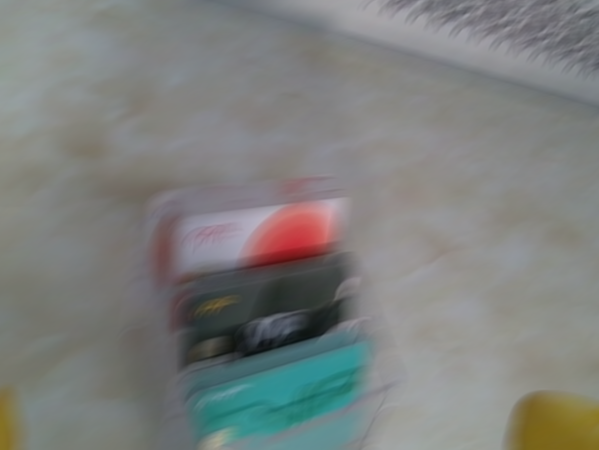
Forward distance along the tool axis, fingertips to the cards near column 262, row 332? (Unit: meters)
0.118 metres
